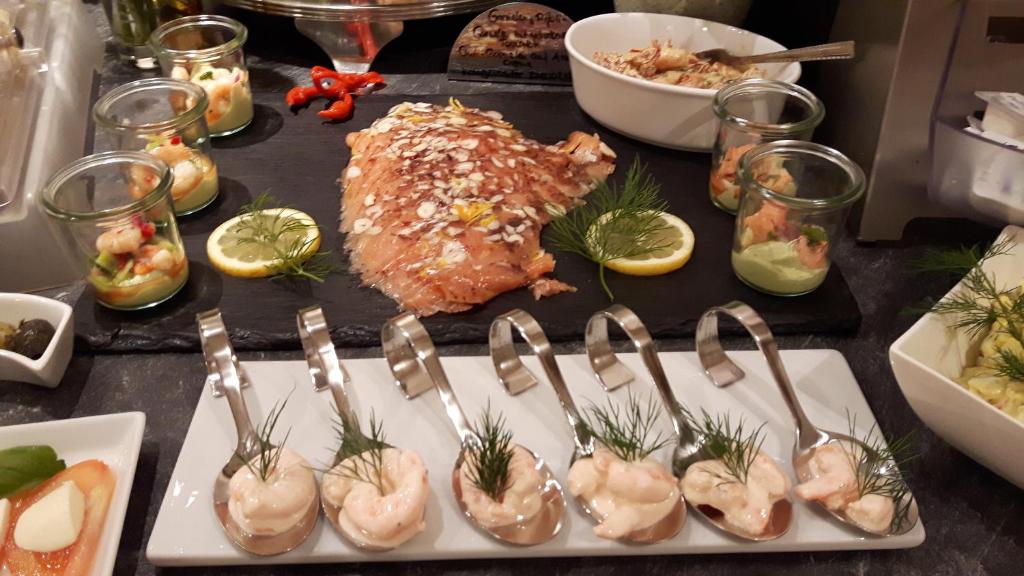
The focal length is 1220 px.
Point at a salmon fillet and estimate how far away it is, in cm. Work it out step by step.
Location: (458, 205)
Edges: (341, 225), (613, 168)
Size in pixels = sqrt((613 - 341)^2 + (225 - 168)^2) = 278 px
Actual size: about 16.0 cm
Distance from the camera = focal length * actual size / size in pixels = 1220 * 16.0 / 278 = 70.2 cm
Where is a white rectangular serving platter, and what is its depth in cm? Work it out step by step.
Location: (527, 423)
Edges: (171, 479), (871, 423)
Size in pixels = sqrt((871 - 171)^2 + (479 - 423)^2) = 702 px
Actual size: about 32.9 cm
Distance from the camera = focal length * actual size / size in pixels = 1220 * 32.9 / 702 = 57.2 cm
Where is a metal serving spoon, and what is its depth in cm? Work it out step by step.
Location: (247, 443)
Edges: (206, 312), (271, 553)
Size in pixels = sqrt((271 - 206)^2 + (553 - 312)^2) = 250 px
Actual size: about 11.5 cm
Distance from the camera = focal length * actual size / size in pixels = 1220 * 11.5 / 250 = 56.1 cm
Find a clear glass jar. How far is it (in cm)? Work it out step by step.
Location: (120, 225)
Edges: (83, 158), (159, 301)
Size in pixels = sqrt((159 - 83)^2 + (301 - 158)^2) = 162 px
Actual size: about 8.4 cm
Distance from the camera = focal length * actual size / size in pixels = 1220 * 8.4 / 162 = 63.3 cm
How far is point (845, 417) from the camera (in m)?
0.580
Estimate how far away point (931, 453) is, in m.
0.578
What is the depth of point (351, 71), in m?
0.867
